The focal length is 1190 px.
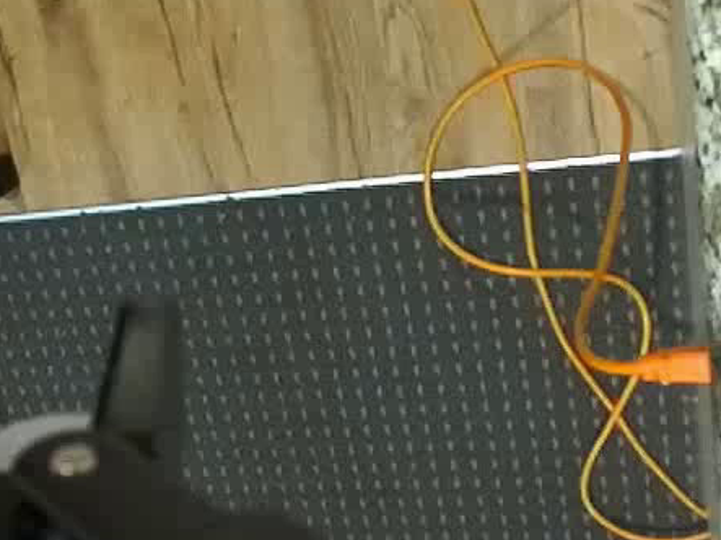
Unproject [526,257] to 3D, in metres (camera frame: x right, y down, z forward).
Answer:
(0.189, -0.015, 1.388)

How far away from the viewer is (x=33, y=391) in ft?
5.158

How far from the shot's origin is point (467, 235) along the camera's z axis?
4.553ft

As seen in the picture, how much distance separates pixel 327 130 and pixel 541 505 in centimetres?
55.1

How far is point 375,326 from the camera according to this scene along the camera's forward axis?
57.28 inches

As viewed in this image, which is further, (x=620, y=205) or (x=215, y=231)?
(x=215, y=231)

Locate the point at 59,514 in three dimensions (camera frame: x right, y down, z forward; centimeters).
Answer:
(-2.7, 2.2, 10.7)

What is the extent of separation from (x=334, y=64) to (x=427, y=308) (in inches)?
12.38

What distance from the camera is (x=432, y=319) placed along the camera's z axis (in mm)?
1439

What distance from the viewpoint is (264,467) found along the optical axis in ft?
5.142

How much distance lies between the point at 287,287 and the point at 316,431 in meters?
0.206

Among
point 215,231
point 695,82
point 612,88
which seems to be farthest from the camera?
point 215,231

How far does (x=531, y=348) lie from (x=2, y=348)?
2.245 ft

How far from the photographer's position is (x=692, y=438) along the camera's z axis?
1458 mm

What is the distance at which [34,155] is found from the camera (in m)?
1.442

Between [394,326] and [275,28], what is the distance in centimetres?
38.6

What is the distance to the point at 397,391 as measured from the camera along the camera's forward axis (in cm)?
148.7

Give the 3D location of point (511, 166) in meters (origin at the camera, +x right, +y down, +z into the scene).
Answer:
(0.168, -0.116, 1.346)

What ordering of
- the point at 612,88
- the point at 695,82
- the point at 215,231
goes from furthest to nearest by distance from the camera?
the point at 215,231, the point at 612,88, the point at 695,82

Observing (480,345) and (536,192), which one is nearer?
(536,192)

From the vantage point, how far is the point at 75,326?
1.520 meters

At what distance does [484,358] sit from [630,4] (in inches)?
17.78
